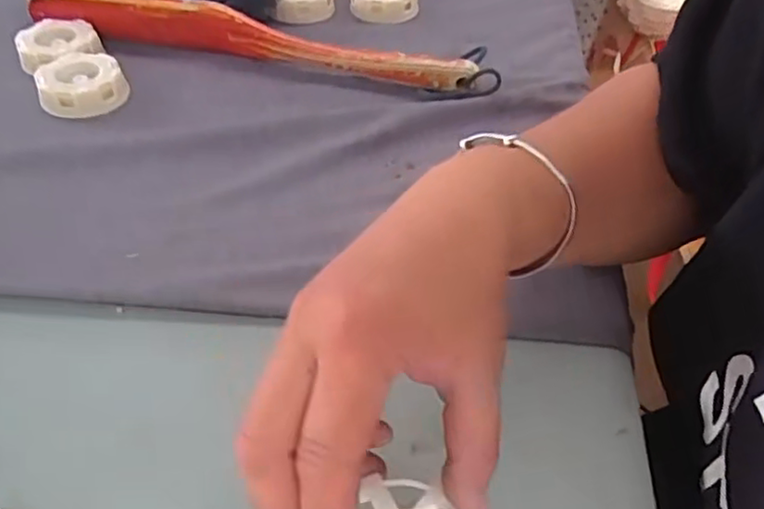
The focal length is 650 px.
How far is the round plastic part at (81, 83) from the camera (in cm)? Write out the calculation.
Opposite edges: (35, 86), (130, 86)
Real size ≈ 7.1 cm
Size in pixels = 130 − 35 = 95 px
Depth = focal length × real size ÷ size in pixels = 650 × 7.1 ÷ 95 = 48.6 cm
